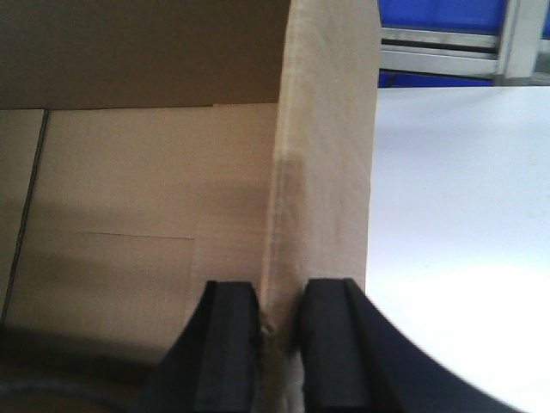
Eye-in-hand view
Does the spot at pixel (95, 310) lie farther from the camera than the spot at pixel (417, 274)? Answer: no
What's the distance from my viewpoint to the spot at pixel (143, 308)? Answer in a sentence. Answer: From where the picture was taken, the spot at pixel (143, 308) is about 36 cm away.
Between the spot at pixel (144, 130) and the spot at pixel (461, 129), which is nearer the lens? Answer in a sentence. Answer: The nearer to the camera, of the spot at pixel (461, 129) and the spot at pixel (144, 130), is the spot at pixel (144, 130).
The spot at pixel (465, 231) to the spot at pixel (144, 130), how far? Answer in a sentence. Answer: Measured point to point, the spot at pixel (465, 231) and the spot at pixel (144, 130) are 38 cm apart.
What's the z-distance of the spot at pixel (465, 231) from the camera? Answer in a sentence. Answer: In camera coordinates, the spot at pixel (465, 231) has a depth of 51 cm.
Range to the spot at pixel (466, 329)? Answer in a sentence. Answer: The distance between the lens and the spot at pixel (466, 329) is 46 cm.
